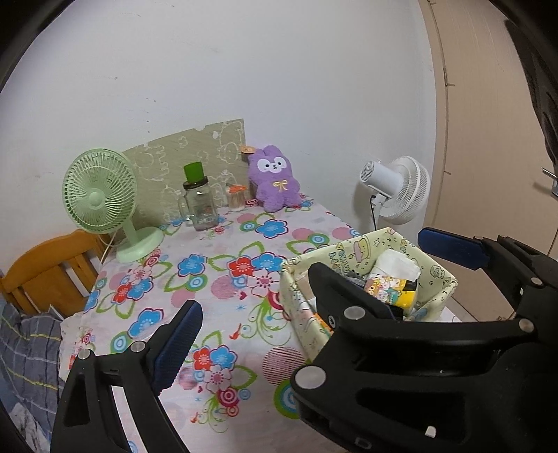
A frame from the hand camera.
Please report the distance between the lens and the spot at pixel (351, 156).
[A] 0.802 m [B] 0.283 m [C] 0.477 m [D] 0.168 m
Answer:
[A]
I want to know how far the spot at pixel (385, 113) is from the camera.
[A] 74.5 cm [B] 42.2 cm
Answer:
[A]
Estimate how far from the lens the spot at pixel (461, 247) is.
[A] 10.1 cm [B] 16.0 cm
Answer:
[A]
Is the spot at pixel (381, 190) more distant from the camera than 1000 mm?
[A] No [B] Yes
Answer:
[A]
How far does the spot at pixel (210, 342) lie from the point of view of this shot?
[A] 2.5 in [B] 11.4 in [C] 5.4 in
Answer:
[B]
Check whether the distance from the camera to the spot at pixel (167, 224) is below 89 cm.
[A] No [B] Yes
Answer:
[B]
